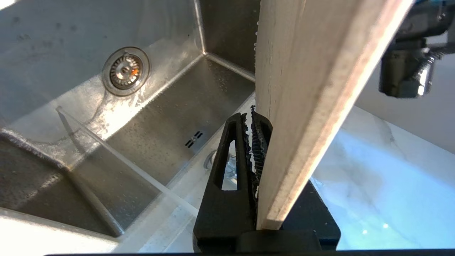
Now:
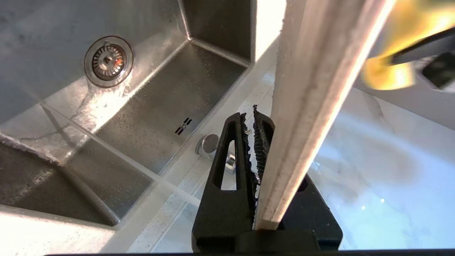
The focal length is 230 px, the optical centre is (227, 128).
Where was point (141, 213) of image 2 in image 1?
[145, 225]
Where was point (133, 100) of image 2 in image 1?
[145, 110]
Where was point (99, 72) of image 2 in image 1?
[115, 80]
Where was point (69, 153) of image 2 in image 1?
[79, 159]
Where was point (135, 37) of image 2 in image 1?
[153, 49]
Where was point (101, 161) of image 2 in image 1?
[109, 169]
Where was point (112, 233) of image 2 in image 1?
[115, 245]
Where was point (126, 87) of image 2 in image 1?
[139, 97]
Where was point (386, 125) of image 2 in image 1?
[397, 151]
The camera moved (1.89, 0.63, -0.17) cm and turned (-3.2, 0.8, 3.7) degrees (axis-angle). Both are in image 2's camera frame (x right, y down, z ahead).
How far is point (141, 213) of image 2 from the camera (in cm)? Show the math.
Match in image 1: (145, 225)
Lens distortion: small
Without the rotation = (145, 225) rotated by (3.2, -0.8, -3.7) degrees = (149, 216)
Disparity in x = 149 − 141 = 8 px, too small to triangulate
Depth ≈ 48.6 cm
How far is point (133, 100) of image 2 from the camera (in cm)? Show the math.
Match in image 1: (145, 110)
Lens distortion: small
Without the rotation = (145, 110) rotated by (3.2, -0.8, -3.7) degrees = (139, 102)
Disparity in x = 139 − 133 = 6 px, too small to triangulate
Depth ≈ 58.5 cm
